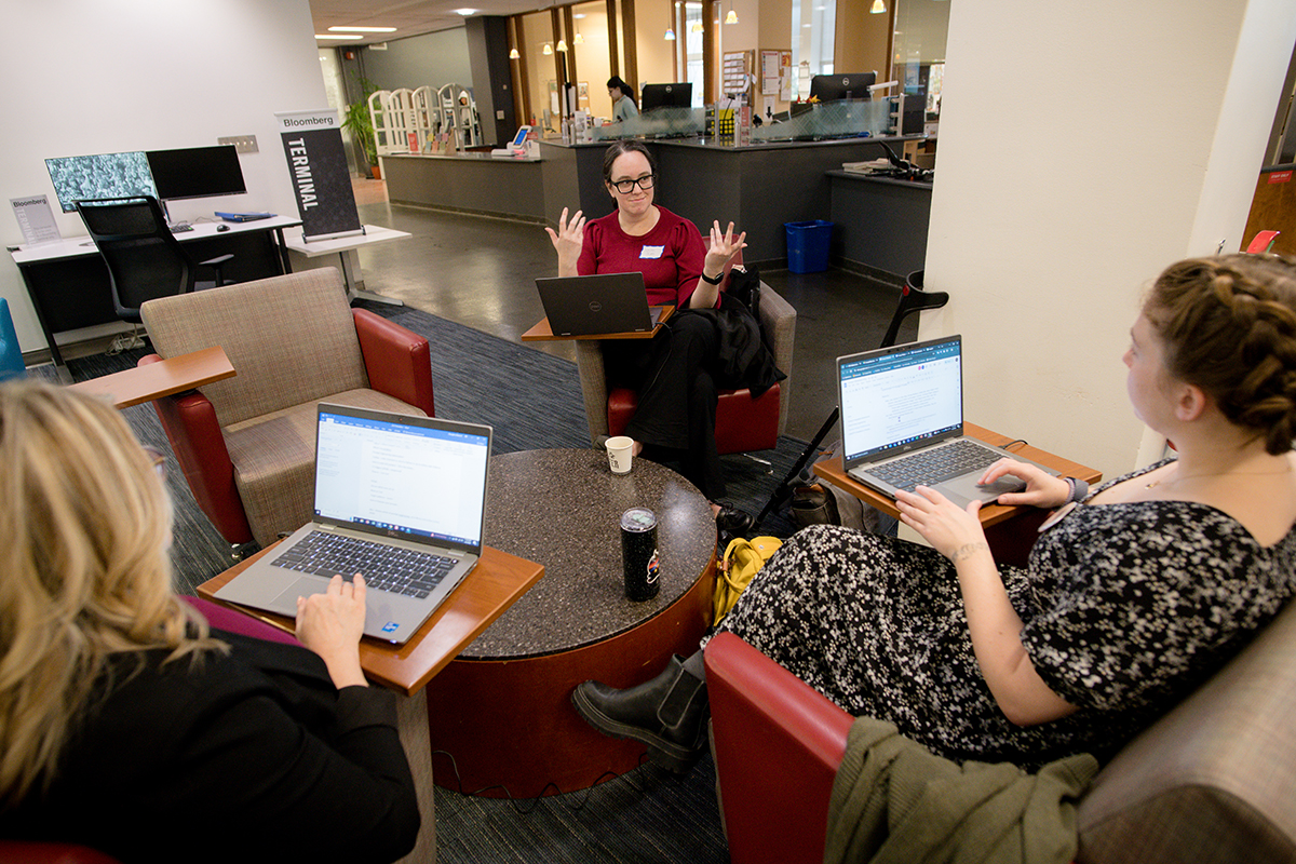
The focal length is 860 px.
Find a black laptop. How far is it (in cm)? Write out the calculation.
Location: (597, 304)
Endpoints: (540, 300), (660, 307)
Span in the image = sqrt((660 - 540)^2 + (307 - 300)^2) = 120 px
True span ≈ 30.9 cm
Depth = focal length * true span / span in the image = 860 * 30.9 / 120 = 221.4 cm
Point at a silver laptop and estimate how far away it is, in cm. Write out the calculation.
Location: (381, 518)
Endpoints: (274, 611), (490, 428)
Span in the image = sqrt((490 - 274)^2 + (611 - 428)^2) = 283 px
True span ≈ 43.6 cm
Depth = focal length * true span / span in the image = 860 * 43.6 / 283 = 132.5 cm
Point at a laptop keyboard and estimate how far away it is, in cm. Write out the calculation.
Location: (367, 563)
Endpoints: (271, 561), (445, 576)
Span in the image = sqrt((445 - 271)^2 + (576 - 561)^2) = 175 px
True span ≈ 26.6 cm
Depth = focal length * true span / span in the image = 860 * 26.6 / 175 = 130.7 cm
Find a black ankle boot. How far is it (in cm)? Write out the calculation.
Location: (652, 714)
Endpoints: (571, 697), (705, 726)
Span in the image = sqrt((705 - 571)^2 + (726 - 697)^2) = 137 px
True span ≈ 23.1 cm
Depth = focal length * true span / span in the image = 860 * 23.1 / 137 = 145.0 cm
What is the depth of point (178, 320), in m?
2.24
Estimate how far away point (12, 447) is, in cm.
80.2
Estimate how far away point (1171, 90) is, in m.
1.60
